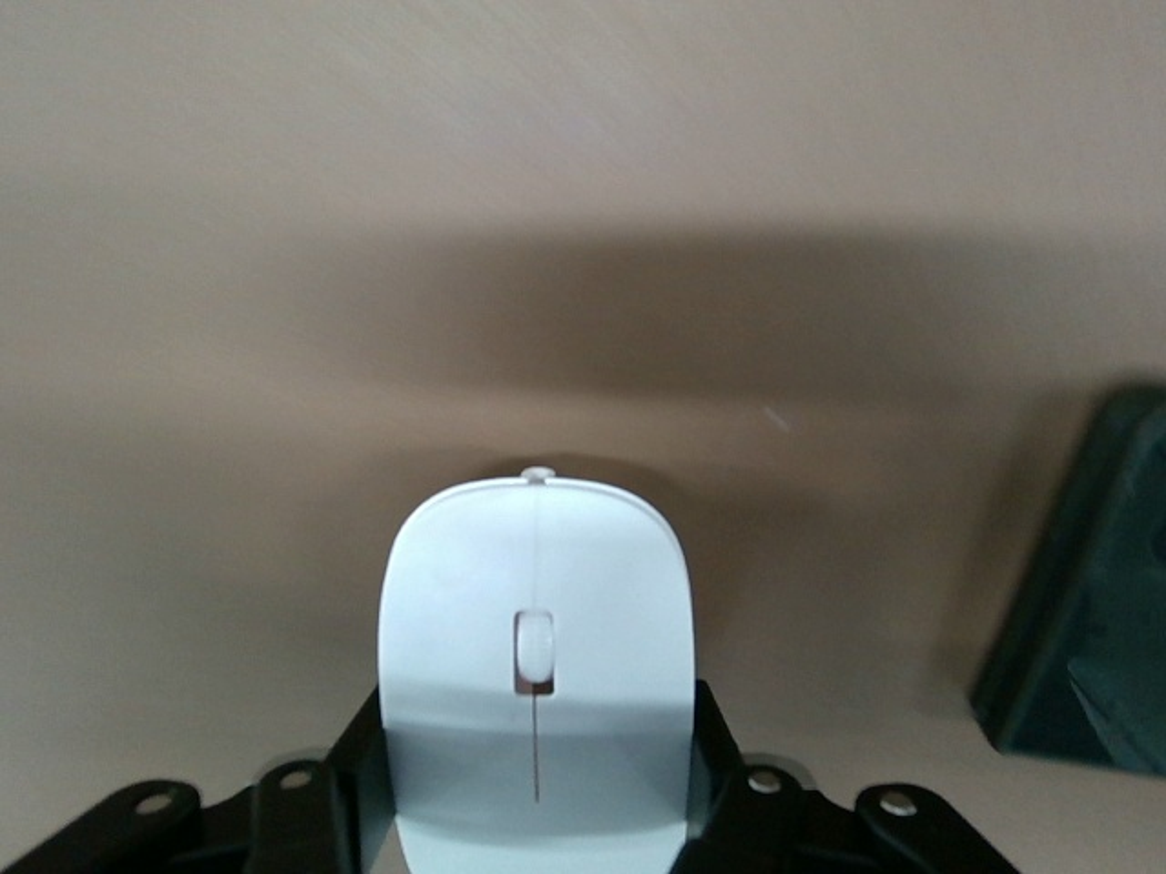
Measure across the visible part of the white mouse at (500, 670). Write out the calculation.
True size ≈ 5.8 cm
Endpoints: (379, 670), (693, 670)
Apparent size = 693 - 379 = 314 px
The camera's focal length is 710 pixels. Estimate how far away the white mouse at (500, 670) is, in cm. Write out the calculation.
Depth = focal length · true size / apparent size = 710 · 5.8 / 314 = 13.1 cm
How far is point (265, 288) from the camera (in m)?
0.136
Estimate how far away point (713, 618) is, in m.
0.157
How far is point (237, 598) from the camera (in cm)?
16.5
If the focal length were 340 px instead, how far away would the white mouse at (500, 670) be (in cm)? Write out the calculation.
Depth = focal length · true size / apparent size = 340 · 5.8 / 314 = 6.3 cm
